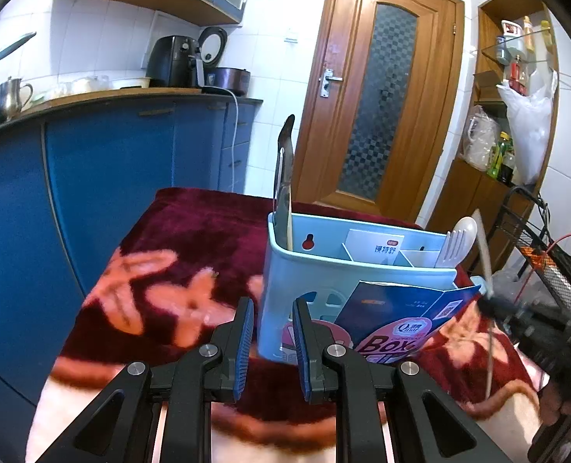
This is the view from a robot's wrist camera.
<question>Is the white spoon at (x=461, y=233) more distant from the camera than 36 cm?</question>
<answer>no</answer>
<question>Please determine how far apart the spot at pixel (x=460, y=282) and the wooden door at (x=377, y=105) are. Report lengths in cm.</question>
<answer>117.6 cm</answer>
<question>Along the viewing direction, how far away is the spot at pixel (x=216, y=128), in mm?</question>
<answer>973 mm</answer>
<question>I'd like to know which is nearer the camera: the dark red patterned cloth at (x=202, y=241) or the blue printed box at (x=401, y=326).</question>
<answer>the blue printed box</answer>
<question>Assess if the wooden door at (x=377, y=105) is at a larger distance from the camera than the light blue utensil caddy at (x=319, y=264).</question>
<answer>yes</answer>
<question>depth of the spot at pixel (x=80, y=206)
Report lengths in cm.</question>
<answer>41.8 cm</answer>
